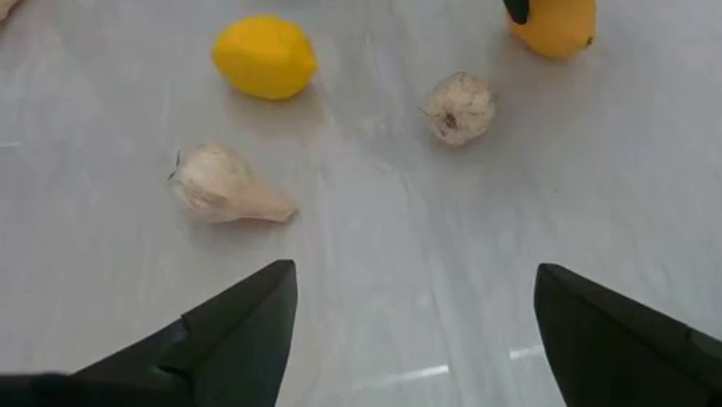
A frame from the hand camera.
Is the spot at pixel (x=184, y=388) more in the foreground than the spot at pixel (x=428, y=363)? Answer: Yes
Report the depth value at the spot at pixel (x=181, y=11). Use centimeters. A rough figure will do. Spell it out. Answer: Thirty-seven centimetres
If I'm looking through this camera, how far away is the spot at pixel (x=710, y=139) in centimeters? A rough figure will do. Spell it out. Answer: Thirty centimetres
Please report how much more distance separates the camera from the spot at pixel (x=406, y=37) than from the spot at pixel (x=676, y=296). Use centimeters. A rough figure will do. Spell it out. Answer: Ten centimetres
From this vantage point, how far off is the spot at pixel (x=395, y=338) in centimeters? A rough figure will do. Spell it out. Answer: Twenty-four centimetres
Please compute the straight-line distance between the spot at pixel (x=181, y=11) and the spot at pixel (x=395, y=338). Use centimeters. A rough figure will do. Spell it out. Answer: Thirty centimetres
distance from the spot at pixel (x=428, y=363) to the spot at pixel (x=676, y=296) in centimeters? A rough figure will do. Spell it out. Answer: Fourteen centimetres
